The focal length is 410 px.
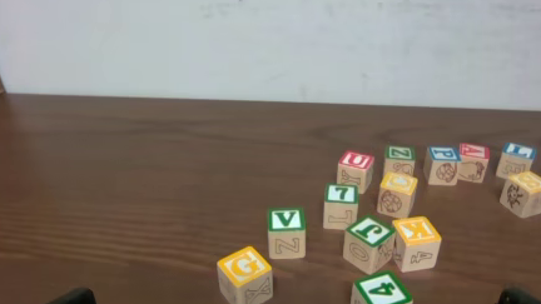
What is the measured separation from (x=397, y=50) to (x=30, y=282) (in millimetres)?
504

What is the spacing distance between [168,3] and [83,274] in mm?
401

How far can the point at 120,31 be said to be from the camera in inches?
24.39

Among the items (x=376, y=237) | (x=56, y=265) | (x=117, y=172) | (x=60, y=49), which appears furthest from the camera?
(x=60, y=49)

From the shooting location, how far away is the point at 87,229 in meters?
0.381

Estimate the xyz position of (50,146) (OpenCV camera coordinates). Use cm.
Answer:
(-27.6, -0.6, 52.5)

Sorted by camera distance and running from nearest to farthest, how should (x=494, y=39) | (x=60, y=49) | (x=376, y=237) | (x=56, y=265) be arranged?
(x=376, y=237) < (x=56, y=265) < (x=494, y=39) < (x=60, y=49)

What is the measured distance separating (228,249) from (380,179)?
0.184 m

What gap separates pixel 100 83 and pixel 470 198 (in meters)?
0.563

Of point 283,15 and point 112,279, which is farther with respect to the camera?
point 283,15

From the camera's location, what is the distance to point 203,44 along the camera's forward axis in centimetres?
60.8

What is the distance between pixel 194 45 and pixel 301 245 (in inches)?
15.34

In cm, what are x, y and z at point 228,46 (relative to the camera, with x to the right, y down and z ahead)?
(-6.0, -15.3, 60.4)

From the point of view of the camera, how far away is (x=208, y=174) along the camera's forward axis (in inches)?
17.92

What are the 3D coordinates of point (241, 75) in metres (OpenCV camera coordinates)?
(-0.044, -0.115, 0.622)

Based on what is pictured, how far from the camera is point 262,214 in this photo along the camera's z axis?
391 mm

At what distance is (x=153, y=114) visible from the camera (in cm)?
60.3

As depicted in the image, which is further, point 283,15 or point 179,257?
point 283,15

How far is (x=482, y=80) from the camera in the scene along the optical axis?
0.569 m

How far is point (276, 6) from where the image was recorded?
566 millimetres

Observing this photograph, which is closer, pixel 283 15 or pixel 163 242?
pixel 163 242

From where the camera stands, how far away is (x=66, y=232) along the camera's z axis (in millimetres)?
378

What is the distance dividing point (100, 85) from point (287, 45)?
30.9 cm
